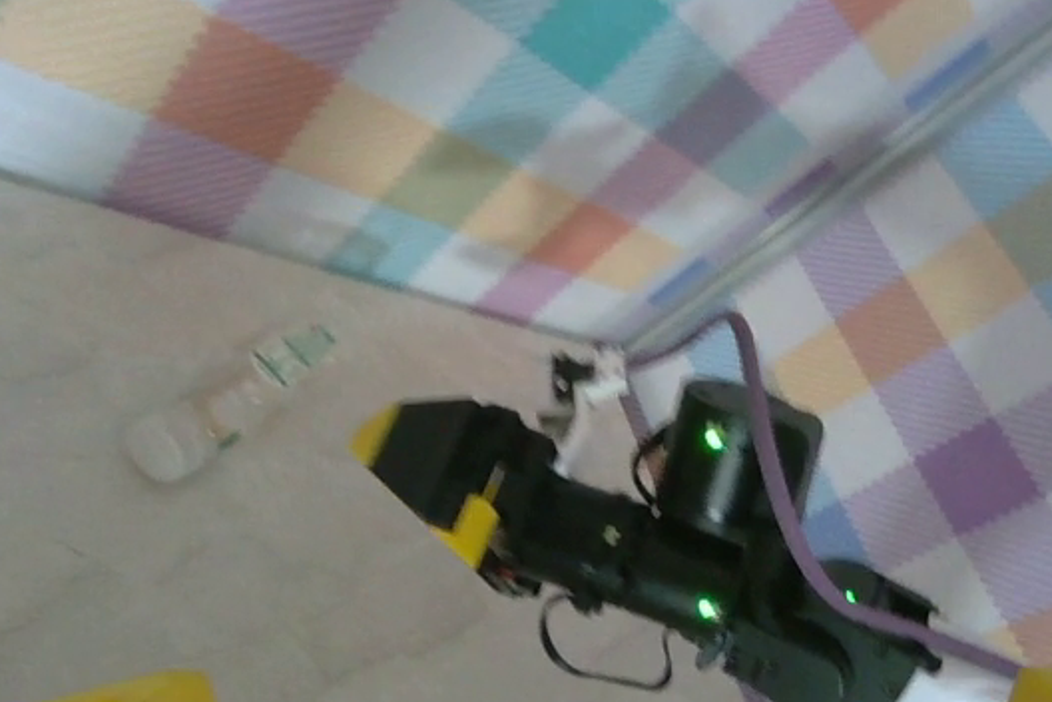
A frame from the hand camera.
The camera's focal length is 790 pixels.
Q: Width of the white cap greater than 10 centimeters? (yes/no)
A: No
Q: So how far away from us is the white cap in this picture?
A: About 43 centimeters
